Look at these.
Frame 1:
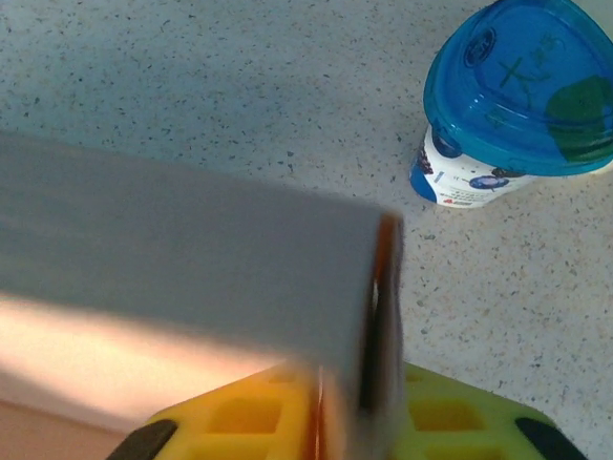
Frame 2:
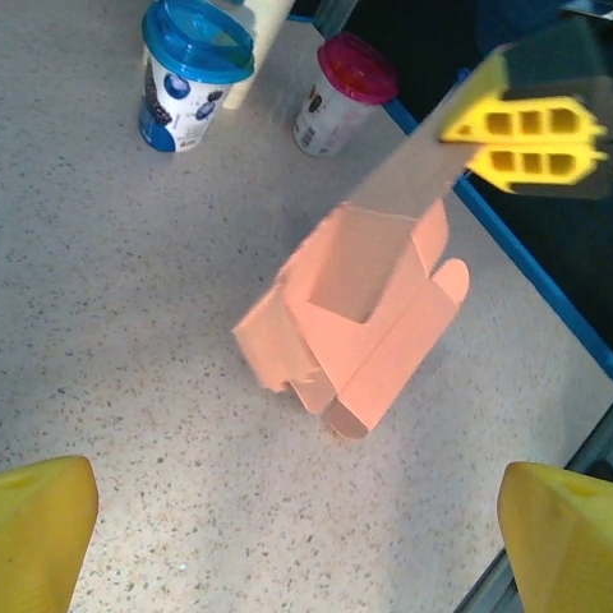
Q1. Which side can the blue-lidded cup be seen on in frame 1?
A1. Right.

